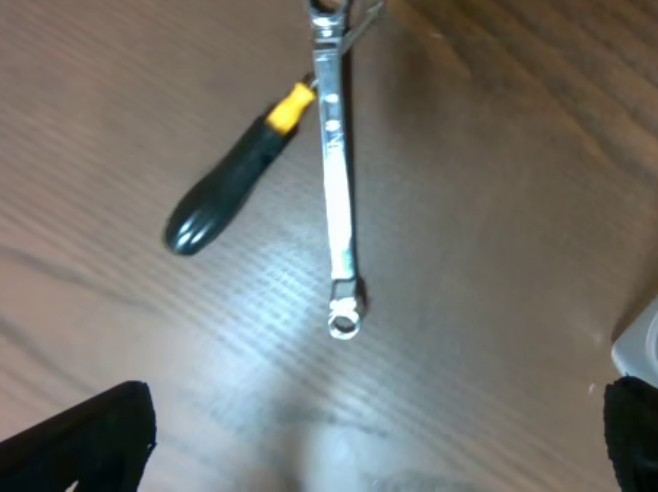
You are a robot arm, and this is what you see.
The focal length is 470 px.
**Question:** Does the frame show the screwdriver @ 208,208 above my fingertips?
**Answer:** Yes.

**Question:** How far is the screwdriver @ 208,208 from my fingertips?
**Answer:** About 15.5 cm from the screwdriver @ 208,208.

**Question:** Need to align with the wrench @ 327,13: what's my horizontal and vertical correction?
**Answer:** 2.4 cm to the left and 6.7 cm up in the gripper's frame.

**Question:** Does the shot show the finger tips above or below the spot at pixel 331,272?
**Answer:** The finger tips appear below the spot at pixel 331,272 in the shot.

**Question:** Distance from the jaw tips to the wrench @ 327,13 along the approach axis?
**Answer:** About 16.2 cm, forward only.

